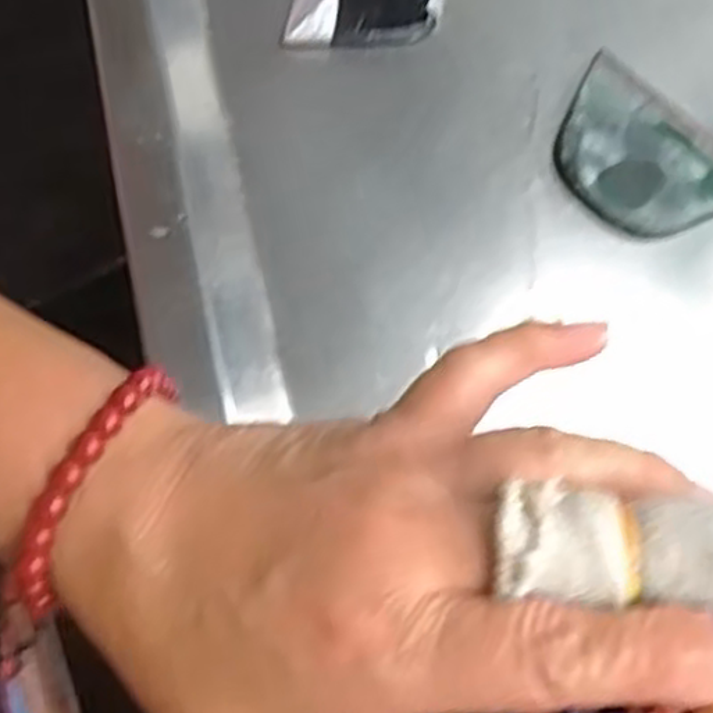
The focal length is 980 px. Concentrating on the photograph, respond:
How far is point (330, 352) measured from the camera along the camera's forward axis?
0.35m

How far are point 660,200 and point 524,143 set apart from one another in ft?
0.19

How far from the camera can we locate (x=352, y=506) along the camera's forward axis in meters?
0.23

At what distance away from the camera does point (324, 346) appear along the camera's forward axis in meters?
0.35

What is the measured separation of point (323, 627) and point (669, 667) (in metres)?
0.07

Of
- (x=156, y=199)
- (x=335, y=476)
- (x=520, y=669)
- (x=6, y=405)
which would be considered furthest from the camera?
(x=156, y=199)

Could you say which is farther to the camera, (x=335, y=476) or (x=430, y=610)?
(x=335, y=476)

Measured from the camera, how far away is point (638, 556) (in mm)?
213

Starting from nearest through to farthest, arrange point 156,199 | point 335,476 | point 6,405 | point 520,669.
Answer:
point 520,669 < point 335,476 < point 6,405 < point 156,199

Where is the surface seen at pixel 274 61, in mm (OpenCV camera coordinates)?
(-33, -120, 387)

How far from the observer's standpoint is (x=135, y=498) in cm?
24.3

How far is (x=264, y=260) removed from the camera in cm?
35.9

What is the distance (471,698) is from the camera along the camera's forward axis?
0.21 meters

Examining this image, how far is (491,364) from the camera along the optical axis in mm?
248

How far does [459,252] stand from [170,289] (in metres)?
0.11

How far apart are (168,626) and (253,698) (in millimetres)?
25

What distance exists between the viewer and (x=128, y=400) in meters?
0.26

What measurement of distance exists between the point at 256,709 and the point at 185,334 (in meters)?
0.15

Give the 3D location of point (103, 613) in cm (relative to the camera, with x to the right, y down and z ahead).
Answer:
(-5.7, 5.7, 23.8)

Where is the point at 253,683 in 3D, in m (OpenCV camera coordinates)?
(-0.021, 0.068, 0.221)

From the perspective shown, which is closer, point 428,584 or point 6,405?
point 428,584

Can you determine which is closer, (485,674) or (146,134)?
(485,674)

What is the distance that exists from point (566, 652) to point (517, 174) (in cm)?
21.1
